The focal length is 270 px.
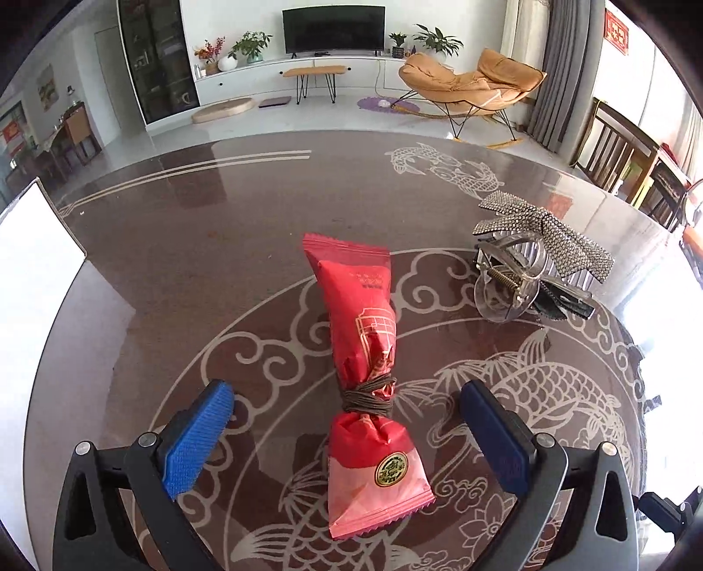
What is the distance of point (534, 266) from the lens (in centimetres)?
10.2

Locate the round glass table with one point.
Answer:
(219, 246)

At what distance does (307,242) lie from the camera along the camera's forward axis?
113 mm

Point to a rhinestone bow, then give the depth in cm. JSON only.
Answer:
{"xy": [566, 244], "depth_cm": 9.0}

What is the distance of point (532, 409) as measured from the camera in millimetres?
103

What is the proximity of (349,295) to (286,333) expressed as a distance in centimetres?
4.4

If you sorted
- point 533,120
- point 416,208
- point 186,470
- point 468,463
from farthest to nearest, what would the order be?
point 533,120 → point 416,208 → point 468,463 → point 186,470

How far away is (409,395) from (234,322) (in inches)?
3.64

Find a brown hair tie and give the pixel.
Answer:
[368,395]

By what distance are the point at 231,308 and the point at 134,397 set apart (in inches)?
3.04

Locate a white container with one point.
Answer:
[34, 272]

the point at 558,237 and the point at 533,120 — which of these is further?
the point at 533,120

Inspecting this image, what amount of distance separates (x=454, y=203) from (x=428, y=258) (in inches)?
2.69

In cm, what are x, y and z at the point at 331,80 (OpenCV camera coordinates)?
(-10.8, -189.8, 169.9)

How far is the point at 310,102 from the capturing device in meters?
1.734

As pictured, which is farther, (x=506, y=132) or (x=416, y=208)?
(x=506, y=132)

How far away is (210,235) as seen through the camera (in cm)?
16.7

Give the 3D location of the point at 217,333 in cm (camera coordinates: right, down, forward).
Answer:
(-6.5, 1.4, 12.8)

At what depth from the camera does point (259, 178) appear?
0.668ft

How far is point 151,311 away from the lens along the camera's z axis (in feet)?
0.442

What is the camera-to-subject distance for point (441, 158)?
0.224m

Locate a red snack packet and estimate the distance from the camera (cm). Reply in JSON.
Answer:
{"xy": [366, 373], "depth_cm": 9.1}
